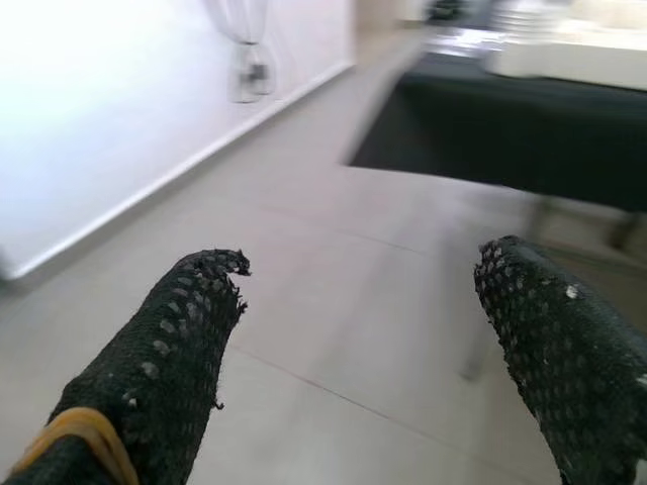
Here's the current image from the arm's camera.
Point (315, 401) sits deeper in the scene than point (589, 344), by 82.8 cm.
Point (396, 110) sits deeper in the scene than point (142, 441), by 37.5 cm.
The estimated depth of point (176, 425) from the camera is 6.6 cm.
A straight line from point (176, 425) to point (589, 344) would be 6.8 cm long.
From where the picture was taken, point (189, 435) is about 6.9 cm away.
From where the picture was taken, point (177, 350) is about 6.9 cm away.
